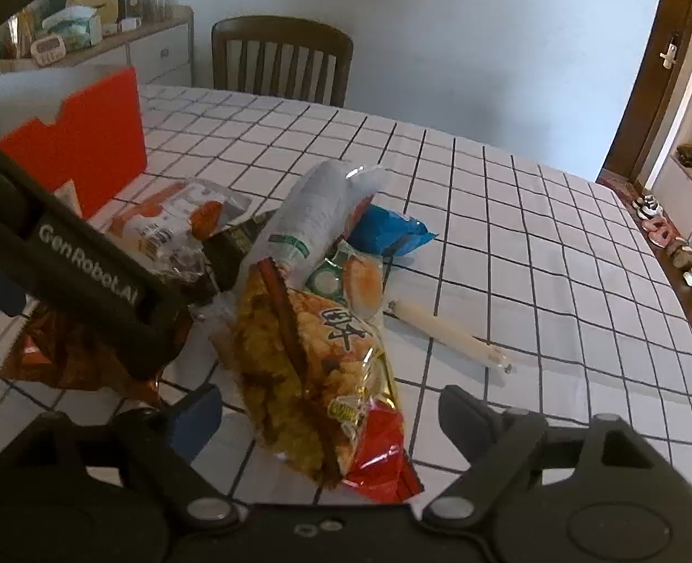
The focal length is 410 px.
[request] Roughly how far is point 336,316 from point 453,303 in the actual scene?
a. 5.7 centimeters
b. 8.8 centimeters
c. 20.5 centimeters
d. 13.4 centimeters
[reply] d. 13.4 centimeters
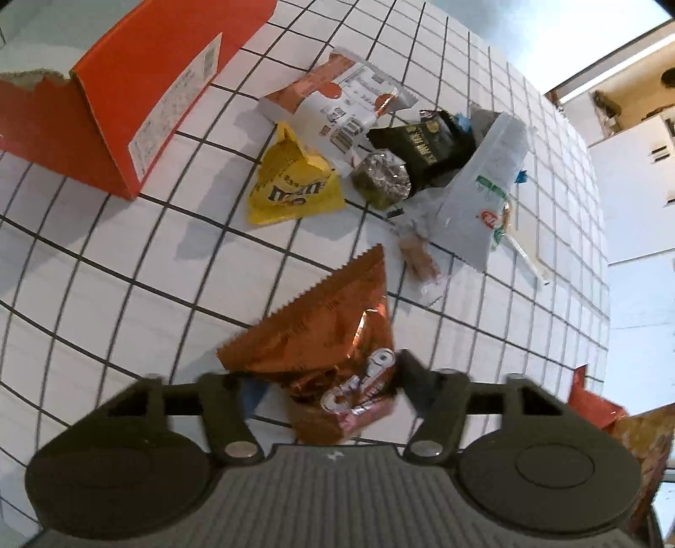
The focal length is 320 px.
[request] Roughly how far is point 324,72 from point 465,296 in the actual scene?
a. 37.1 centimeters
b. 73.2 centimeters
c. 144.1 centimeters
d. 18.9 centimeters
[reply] d. 18.9 centimeters
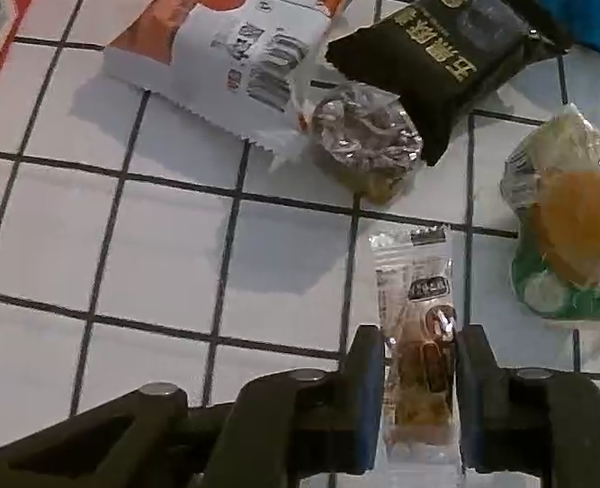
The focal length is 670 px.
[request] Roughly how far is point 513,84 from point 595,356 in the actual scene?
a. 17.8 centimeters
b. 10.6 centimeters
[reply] b. 10.6 centimeters
